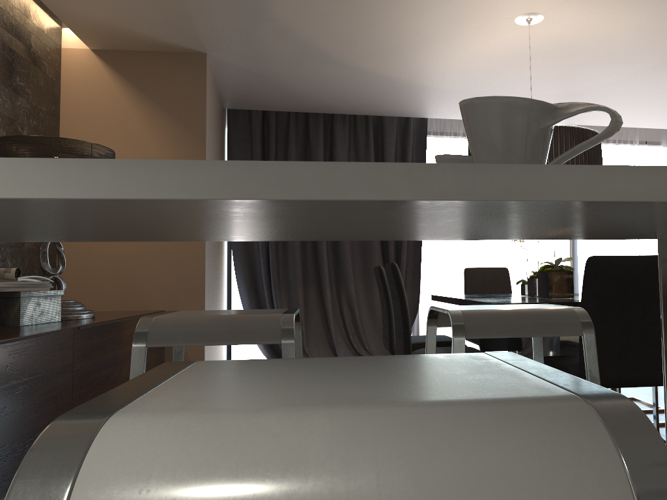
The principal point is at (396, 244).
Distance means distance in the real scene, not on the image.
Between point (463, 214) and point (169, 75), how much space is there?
3858mm

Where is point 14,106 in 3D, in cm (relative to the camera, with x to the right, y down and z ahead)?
(-223, -80, 334)

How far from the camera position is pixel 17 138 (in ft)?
9.39

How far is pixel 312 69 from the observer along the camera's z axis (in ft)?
14.5

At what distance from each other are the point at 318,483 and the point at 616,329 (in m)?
2.36

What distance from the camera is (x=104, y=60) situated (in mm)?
3979

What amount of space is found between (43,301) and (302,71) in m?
2.54

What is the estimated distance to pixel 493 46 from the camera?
402 cm

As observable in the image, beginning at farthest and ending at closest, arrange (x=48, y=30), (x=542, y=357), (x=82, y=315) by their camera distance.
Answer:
(x=48, y=30)
(x=82, y=315)
(x=542, y=357)

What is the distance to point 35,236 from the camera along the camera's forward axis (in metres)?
1.00

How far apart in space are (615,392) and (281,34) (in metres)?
3.82

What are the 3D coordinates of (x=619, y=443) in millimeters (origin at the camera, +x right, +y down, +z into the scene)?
(124, 111, 320)

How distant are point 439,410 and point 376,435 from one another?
44 millimetres

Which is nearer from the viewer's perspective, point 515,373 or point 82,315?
point 515,373

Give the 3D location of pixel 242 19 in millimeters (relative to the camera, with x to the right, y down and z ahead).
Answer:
(-955, -1396, 3562)

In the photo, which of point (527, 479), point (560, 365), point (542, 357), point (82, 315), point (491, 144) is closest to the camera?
point (527, 479)

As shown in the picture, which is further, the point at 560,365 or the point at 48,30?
the point at 48,30

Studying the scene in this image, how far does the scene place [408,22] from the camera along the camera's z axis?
143 inches

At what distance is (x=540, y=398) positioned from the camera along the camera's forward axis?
36cm

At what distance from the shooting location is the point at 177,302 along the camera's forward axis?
3.94 metres

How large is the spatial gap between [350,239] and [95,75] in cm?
361

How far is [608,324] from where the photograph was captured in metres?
2.42

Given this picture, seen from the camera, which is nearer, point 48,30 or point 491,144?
point 491,144
